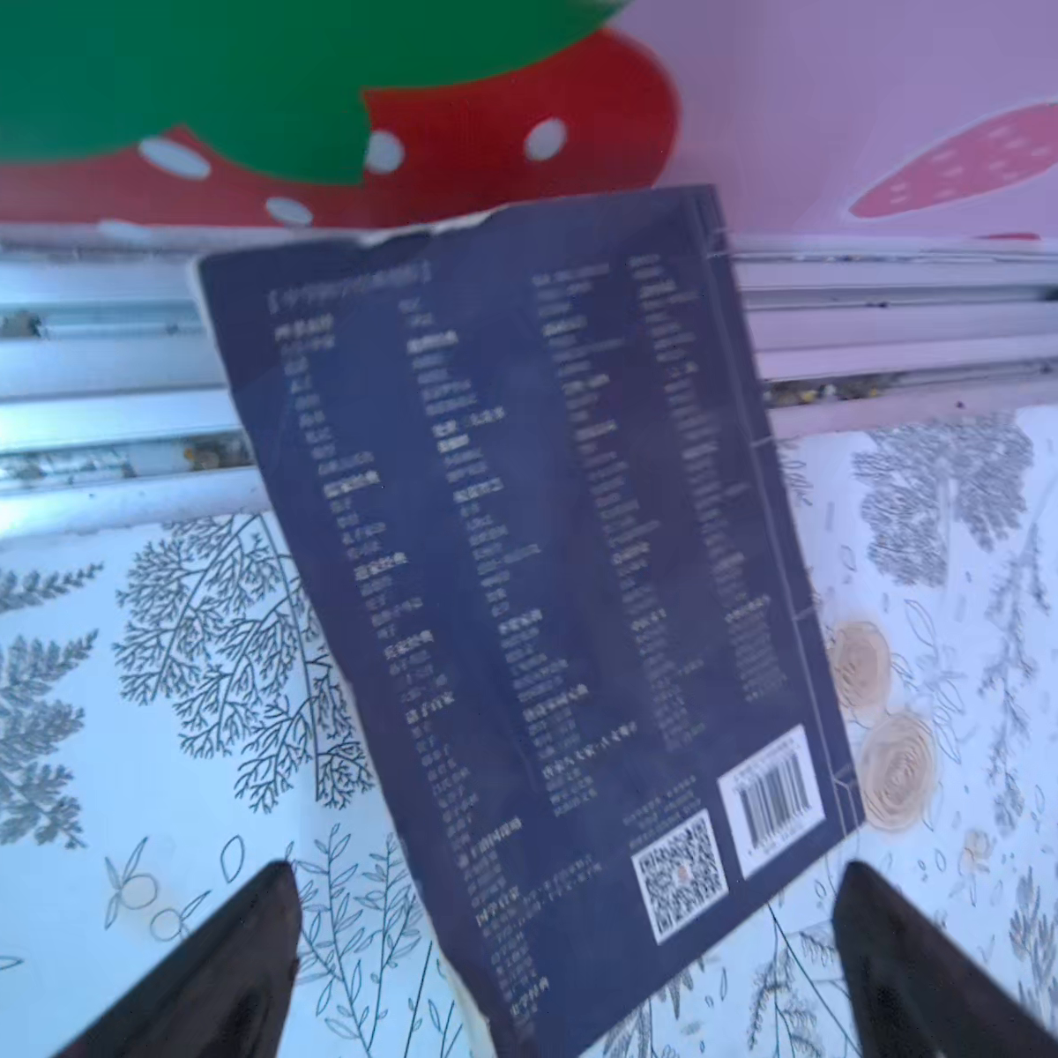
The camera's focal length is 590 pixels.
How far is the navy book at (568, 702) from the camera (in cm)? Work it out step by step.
Real size ~ 17.9 cm
Opposite edges: (453, 222), (640, 1003)
Apparent size = sqrt((640 - 453)**2 + (1003 - 222)**2) = 803 px
Distance = focal length * real size / apparent size = 590 * 17.9 / 803 = 13.2 cm
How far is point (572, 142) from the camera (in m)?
0.140
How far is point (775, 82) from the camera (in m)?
0.132
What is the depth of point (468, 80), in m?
0.116
